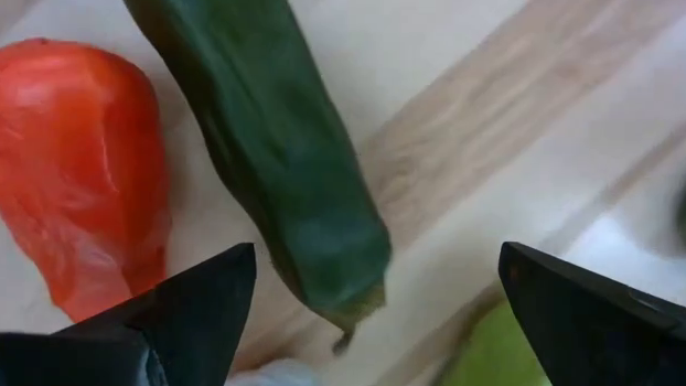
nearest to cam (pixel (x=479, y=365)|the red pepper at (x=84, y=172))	red pepper at (x=84, y=172)
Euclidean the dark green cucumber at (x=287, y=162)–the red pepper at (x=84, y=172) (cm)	4.6
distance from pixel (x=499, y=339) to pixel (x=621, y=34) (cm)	12.7
